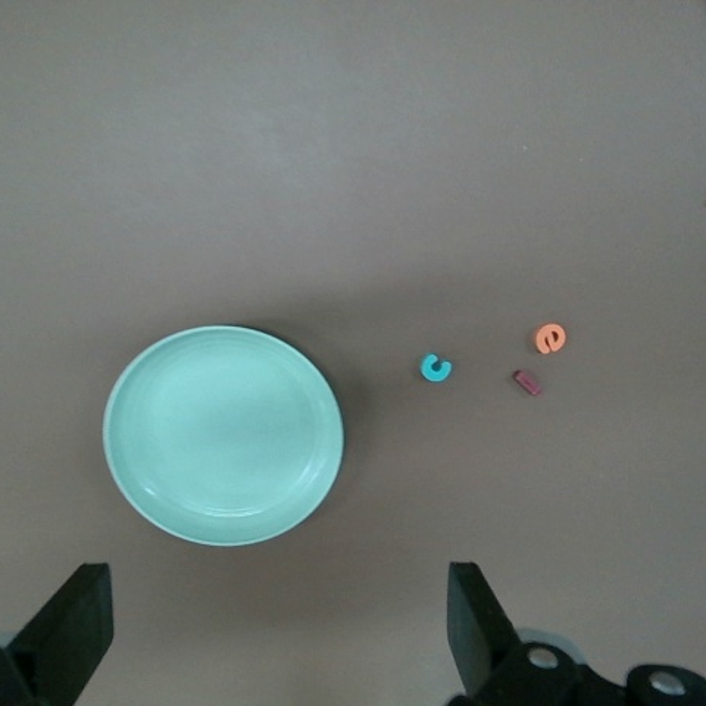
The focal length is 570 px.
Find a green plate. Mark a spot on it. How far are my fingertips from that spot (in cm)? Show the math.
Where the fingertips would meet: at (282, 575), depth ≈ 16.4 cm
Green plate: at (222, 422), depth ≈ 49.4 cm
Forward = object depth - fingertip depth = 49.4 - 16.4 = 33.0 cm
Right of the fingertips ≈ -7.2 cm
Down from the fingertips ≈ -0.7 cm
Total distance = √(forward² + right² + down²) = √(33.0² + (-7.2)² + (-0.7)²) = 33.8 cm
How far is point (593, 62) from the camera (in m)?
0.44
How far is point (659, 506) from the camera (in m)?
0.54
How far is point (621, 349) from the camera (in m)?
0.50
